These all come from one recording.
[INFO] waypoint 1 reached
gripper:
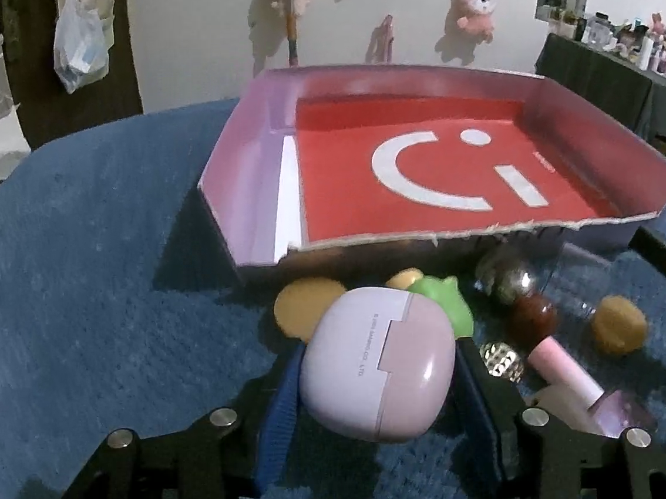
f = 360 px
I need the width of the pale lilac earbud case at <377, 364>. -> ~4.5 centimeters
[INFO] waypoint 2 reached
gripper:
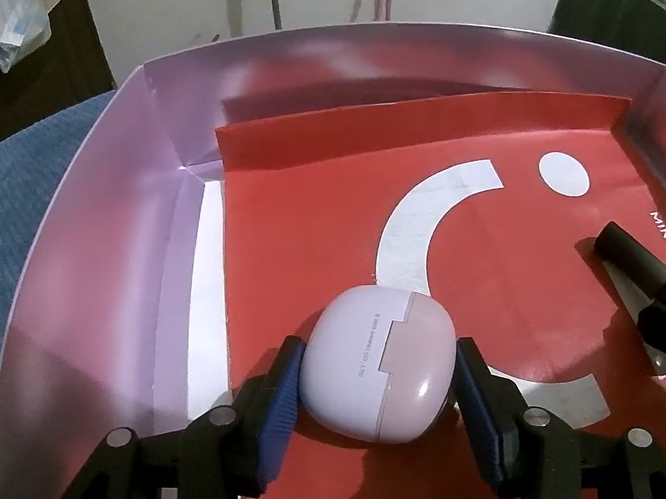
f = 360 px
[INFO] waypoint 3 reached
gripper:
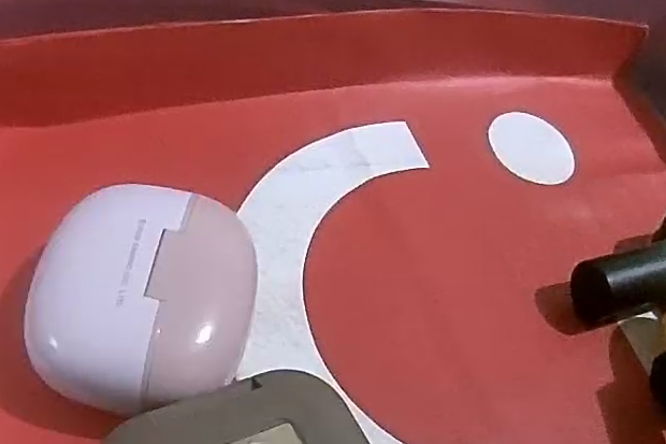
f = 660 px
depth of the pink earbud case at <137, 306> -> ~12.5 centimeters
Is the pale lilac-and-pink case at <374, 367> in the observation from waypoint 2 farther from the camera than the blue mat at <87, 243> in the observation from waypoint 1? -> no
